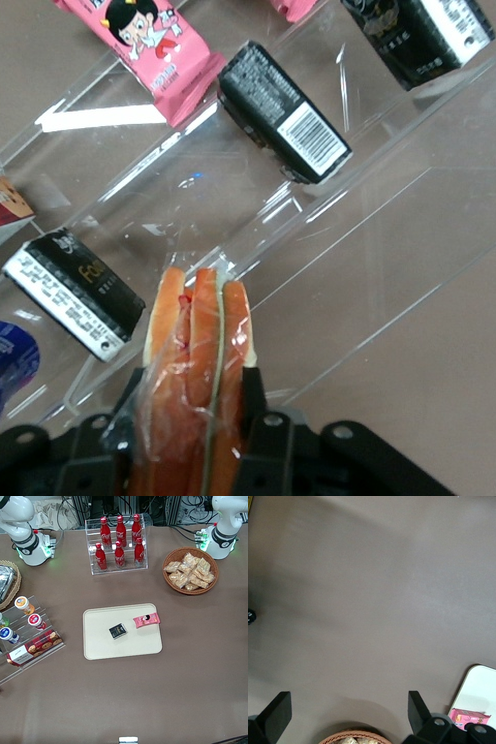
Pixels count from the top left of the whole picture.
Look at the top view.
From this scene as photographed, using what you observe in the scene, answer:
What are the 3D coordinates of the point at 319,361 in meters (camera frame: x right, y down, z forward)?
(0.066, 0.106, 0.374)

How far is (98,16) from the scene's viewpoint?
250mm

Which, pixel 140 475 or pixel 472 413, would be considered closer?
pixel 140 475

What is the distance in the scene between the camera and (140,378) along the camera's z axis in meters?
0.134

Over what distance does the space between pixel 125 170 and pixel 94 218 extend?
5.0 centimetres

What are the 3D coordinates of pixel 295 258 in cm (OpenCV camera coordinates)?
(4.1, 1.0, 35.5)

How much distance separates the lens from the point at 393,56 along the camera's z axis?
22.8cm

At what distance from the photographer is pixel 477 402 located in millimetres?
397

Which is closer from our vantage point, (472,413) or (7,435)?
(7,435)

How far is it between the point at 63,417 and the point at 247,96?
0.230 meters

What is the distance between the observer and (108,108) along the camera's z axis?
321mm

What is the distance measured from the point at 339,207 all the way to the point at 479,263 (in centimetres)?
14.3

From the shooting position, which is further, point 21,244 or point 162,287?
point 21,244

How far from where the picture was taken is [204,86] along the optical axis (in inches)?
11.10

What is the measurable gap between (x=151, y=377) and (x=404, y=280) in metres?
0.278

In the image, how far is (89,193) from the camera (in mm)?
331

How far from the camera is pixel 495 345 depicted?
15.28 inches

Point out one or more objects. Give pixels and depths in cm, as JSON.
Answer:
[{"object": "sandwich", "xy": [196, 361], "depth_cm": 13.4}]
